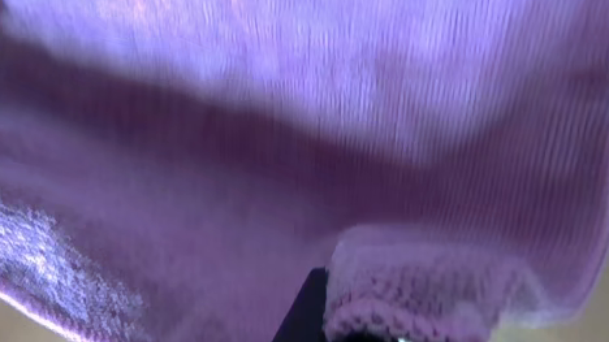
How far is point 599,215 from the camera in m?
0.136

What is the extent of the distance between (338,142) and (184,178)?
0.074 metres

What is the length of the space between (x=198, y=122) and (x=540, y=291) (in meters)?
0.154

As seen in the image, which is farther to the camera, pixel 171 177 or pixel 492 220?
pixel 171 177

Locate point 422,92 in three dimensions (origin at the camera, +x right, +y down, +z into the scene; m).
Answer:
(0.042, -0.028, 0.147)

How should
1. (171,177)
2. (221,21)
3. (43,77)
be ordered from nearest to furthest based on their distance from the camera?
1. (221,21)
2. (171,177)
3. (43,77)

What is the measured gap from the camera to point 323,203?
0.175 metres

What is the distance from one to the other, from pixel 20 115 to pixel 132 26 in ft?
0.287

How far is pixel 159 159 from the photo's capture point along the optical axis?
20.1cm

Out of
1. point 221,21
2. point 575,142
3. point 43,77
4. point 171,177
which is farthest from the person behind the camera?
point 43,77

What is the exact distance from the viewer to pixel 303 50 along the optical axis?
0.161 meters

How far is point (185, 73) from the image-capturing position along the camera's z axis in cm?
18.6

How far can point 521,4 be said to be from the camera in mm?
127

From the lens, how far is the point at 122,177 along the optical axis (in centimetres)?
20.0

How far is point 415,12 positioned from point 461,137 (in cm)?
4.7

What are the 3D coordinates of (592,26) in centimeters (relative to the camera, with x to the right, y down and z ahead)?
(8.8, -4.4, 12.1)

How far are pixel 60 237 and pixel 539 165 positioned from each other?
182 millimetres

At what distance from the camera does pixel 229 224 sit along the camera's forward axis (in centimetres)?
17.8

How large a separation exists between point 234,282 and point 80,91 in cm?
13.0

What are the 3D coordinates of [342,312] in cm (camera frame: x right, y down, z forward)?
(0.7, 2.5, 7.5)

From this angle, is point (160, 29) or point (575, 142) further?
point (160, 29)

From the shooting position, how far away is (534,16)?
0.415ft

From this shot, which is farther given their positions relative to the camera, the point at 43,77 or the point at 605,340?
the point at 43,77
